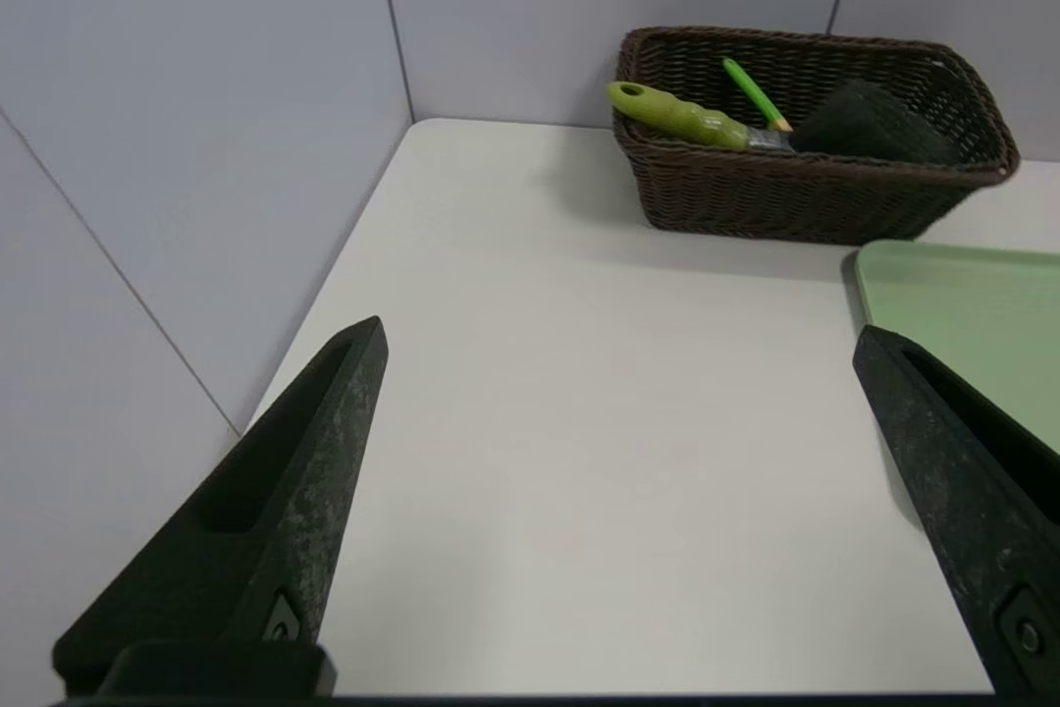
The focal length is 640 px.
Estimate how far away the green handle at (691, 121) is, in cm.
48.6
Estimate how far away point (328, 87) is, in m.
0.495
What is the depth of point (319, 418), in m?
0.092
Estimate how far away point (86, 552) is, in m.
0.304
